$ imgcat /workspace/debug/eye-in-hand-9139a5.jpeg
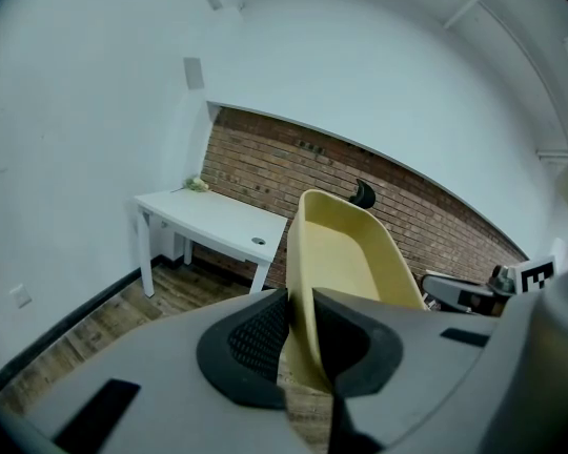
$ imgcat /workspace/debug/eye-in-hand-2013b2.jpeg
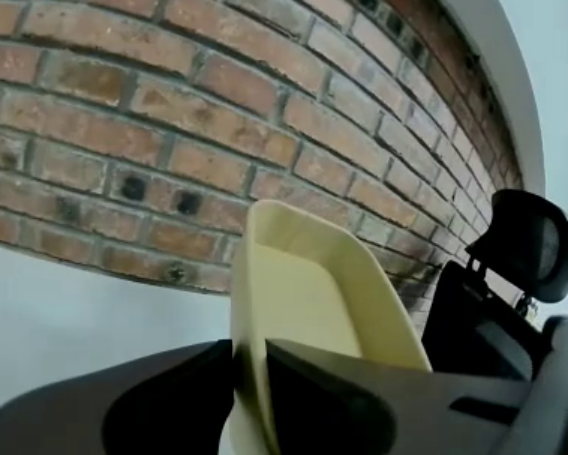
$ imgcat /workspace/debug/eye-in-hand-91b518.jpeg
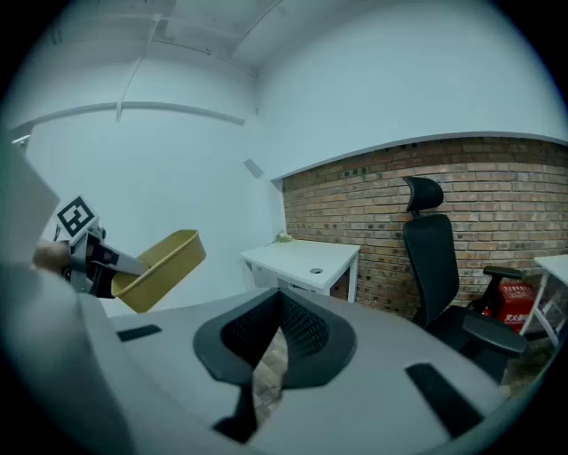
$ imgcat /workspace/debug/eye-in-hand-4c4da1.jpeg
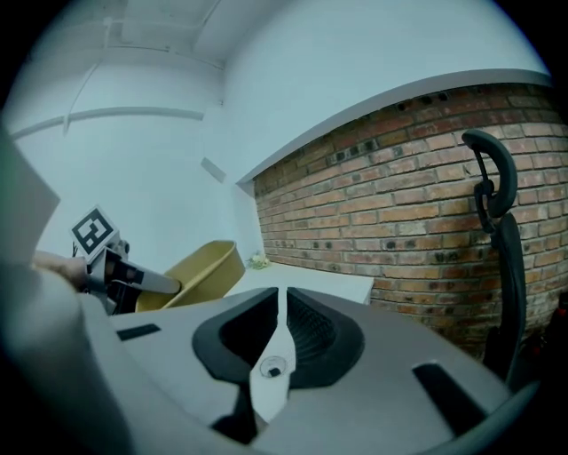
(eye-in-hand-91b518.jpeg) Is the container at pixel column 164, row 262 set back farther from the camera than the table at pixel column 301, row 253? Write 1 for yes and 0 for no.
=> 0
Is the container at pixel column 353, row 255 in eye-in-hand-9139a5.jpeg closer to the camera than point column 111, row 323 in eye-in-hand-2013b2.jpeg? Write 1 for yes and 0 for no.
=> 1
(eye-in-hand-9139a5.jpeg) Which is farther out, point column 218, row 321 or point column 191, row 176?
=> Point column 191, row 176.
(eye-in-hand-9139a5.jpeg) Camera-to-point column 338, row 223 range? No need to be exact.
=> ~0.18 m.
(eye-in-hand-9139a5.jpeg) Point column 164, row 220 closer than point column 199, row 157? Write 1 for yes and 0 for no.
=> 1
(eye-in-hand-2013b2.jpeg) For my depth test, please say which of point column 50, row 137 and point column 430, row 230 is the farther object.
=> Point column 430, row 230.
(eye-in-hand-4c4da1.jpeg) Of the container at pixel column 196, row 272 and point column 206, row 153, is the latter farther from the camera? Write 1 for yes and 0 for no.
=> 1
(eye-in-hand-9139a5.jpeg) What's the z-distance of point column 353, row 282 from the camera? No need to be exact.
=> ~0.15 m.
